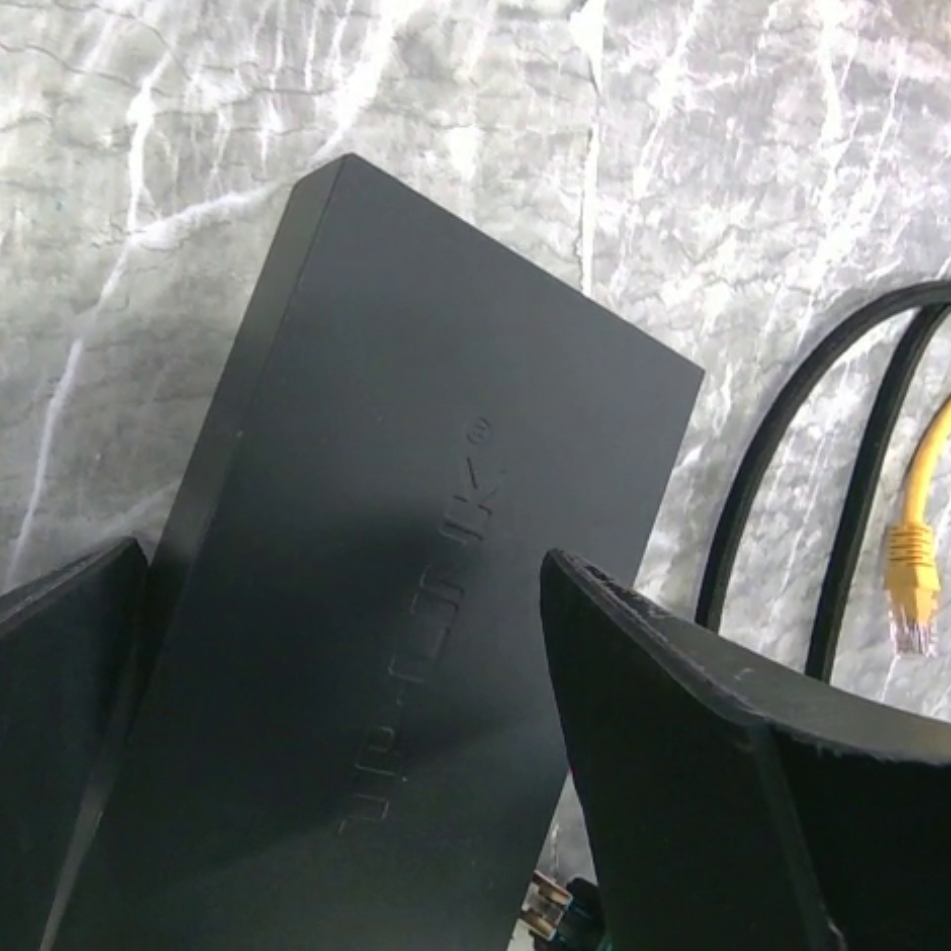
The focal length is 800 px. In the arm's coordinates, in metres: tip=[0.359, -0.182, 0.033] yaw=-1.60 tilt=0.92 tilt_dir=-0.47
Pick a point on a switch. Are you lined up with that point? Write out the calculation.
Switch: at (405, 587)
Going straight down, the gripper lands at: (330, 564)
Error right in the image ≈ 0.011 m
Error up in the image ≈ -0.004 m
Image right, in the arm's axes = (cos(yaw), sin(yaw)) = (cos(-1.60), sin(-1.60)) = (-0.029, -1.000)
Image up, in the arm's axes = (-sin(yaw), cos(yaw)) = (1.000, -0.029)
Move = error right × image right + error up × image up = 0.011 × (-0.029, -1.000) + (-0.004) × (1.000, -0.029) = (-0.004, -0.011) m
Goal = tip + move = (0.359, -0.182) + (-0.004, -0.011) = (0.355, -0.193) m
Length of the move = √((-0.004)² + (-0.011)²) = 0.012 m
Lined up (within 0.02 m)? 0.012 < 0.02, so yes
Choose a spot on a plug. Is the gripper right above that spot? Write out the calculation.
Plug: at (551, 907)
Going straight down, the gripper lands at: (330, 564)
Error right in the image ≈ 0.066 m
Error up in the image ≈ -0.094 m
Image right, in the arm's axes = (cos(yaw), sin(yaw)) = (cos(-1.60), sin(-1.60)) = (-0.029, -1.000)
Image up, in the arm's axes = (-sin(yaw), cos(yaw)) = (1.000, -0.029)
Move = error right × image right + error up × image up = 0.066 × (-0.029, -1.000) + (-0.094) × (1.000, -0.029) = (-0.096, -0.063) m
Goal = tip + move = (0.359, -0.182) + (-0.096, -0.063) = (0.263, -0.245) m
Length of the move = √((-0.096)² + (-0.063)²) = 0.115 m
Lined up (within 0.02 m)? 0.115 ≥ 0.02, so no
